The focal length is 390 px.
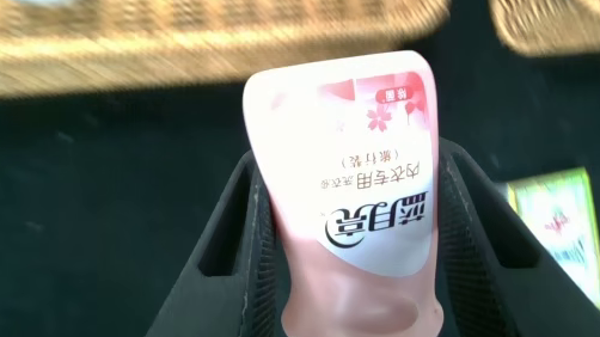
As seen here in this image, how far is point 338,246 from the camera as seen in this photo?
10.4cm

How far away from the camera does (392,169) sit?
0.10 meters

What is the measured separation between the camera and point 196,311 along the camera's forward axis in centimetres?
7.2

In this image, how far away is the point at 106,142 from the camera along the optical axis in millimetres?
227

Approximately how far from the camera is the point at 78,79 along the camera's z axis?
0.21 meters

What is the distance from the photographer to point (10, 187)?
219mm

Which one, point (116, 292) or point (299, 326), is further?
point (116, 292)

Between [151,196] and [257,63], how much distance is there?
98 mm

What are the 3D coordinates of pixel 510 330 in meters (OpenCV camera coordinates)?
(0.036, 0.028, 0.064)

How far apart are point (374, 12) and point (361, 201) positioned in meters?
0.18

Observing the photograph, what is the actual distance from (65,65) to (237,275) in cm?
16.3

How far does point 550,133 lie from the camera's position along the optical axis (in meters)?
0.27

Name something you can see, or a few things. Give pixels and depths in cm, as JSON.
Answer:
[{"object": "pink tube", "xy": [355, 240], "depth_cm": 10.3}]

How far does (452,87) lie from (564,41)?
0.09 metres

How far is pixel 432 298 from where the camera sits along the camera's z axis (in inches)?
4.52

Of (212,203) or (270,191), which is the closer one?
(270,191)

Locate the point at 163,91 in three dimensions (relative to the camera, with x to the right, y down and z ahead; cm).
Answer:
(-8.1, -4.6, 23.2)

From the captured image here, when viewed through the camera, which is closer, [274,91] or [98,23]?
[274,91]
